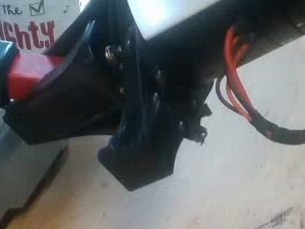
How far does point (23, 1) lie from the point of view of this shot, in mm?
About 474 millimeters
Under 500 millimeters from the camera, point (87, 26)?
Yes
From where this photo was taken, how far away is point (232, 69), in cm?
About 24.7 centimeters
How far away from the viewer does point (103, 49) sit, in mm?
About 266 millimeters
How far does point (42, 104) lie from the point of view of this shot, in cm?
About 28.0 centimeters
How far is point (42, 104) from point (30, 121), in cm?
About 1.4 centimeters
